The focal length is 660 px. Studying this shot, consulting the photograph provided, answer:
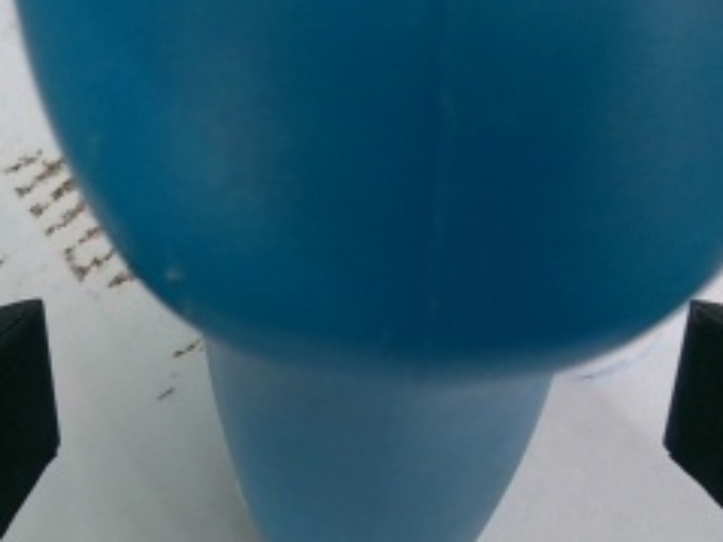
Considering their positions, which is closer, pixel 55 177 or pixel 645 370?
pixel 645 370

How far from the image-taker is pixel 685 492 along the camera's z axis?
0.172 metres

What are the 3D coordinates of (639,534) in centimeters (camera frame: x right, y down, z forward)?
(6.8, 6.4, 16.6)

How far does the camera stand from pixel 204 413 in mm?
178

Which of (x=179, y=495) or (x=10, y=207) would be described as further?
(x=10, y=207)

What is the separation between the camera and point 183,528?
16.2 centimetres

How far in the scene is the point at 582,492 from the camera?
0.171m

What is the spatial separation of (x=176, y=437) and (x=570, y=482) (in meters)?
0.104

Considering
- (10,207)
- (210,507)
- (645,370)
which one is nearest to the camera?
(210,507)

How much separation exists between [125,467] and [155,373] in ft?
0.090

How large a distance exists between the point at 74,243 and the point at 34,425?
135mm

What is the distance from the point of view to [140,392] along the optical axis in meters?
0.181

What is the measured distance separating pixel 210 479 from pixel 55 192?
0.381ft

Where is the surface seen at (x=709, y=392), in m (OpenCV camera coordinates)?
(0.046, 0.016, 0.091)

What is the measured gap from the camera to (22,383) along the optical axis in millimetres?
81

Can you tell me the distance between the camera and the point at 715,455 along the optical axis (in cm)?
9.1

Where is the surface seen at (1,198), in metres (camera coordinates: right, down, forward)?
(-0.124, -0.025, 0.217)

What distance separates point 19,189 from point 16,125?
0.032 m

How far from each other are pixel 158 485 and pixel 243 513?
2.4 centimetres

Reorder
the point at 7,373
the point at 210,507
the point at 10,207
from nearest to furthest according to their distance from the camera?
the point at 7,373 < the point at 210,507 < the point at 10,207

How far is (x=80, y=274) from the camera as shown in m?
0.201

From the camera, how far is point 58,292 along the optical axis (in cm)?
19.7
